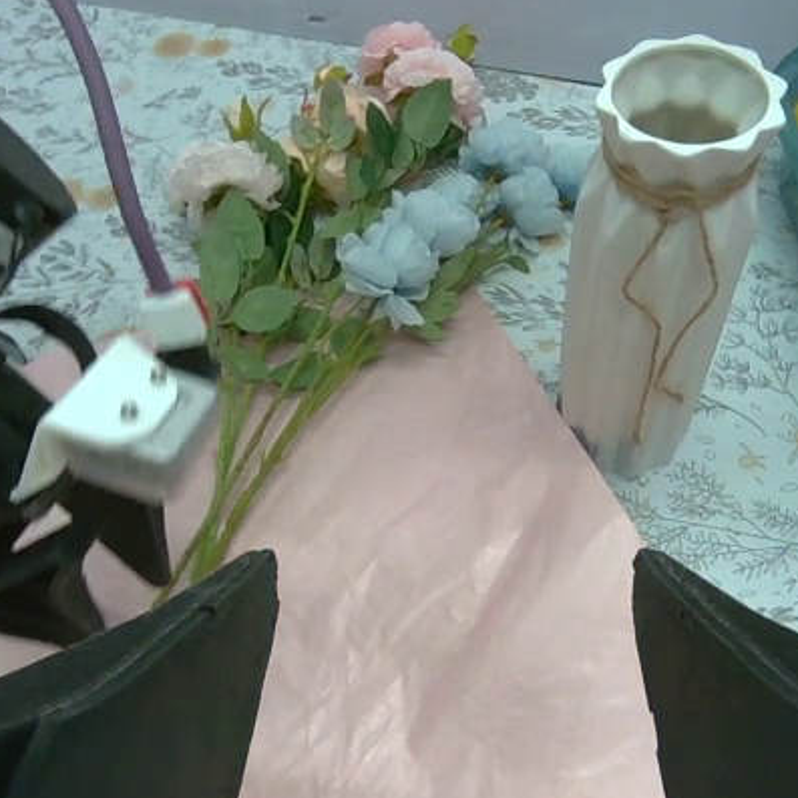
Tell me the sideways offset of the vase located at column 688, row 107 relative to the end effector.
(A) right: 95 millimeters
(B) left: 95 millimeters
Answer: (A) right: 95 millimeters
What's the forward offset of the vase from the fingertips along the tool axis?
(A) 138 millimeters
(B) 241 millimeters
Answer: (B) 241 millimeters
